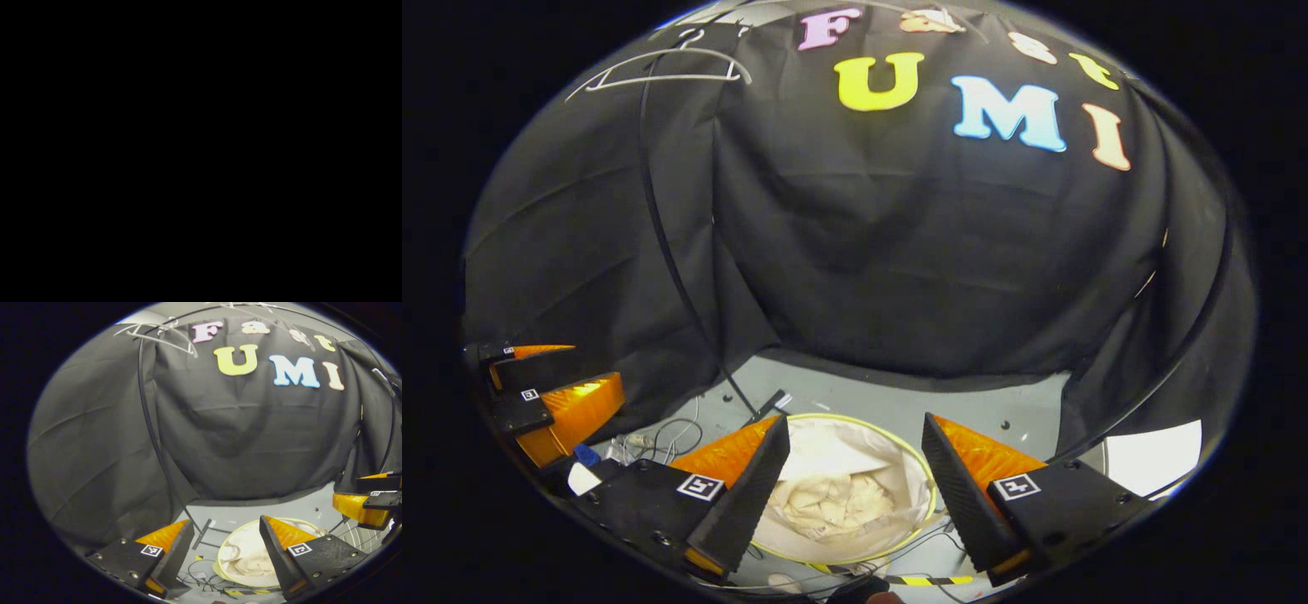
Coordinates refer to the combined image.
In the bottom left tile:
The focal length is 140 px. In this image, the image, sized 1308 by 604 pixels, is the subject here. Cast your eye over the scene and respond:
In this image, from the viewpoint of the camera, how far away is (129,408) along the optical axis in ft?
2.504

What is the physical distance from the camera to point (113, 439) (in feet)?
2.234

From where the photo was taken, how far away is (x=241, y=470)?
95.7 cm

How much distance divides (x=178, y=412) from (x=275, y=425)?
2.298 ft

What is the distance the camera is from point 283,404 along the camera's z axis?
0.693m

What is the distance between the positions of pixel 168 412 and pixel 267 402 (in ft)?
2.363

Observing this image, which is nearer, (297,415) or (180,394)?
(297,415)

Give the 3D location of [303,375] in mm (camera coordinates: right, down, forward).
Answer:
(673, -632, 567)

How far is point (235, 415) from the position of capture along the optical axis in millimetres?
824

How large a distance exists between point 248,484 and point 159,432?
868mm

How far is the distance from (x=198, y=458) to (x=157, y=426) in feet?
1.464

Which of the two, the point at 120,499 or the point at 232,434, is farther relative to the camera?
the point at 232,434

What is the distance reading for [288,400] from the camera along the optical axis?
67.2cm

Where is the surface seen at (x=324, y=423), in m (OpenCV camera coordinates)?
(0.845, -0.245, 0.613)

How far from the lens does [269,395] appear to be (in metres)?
0.712

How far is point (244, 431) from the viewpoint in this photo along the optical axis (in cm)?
84.2
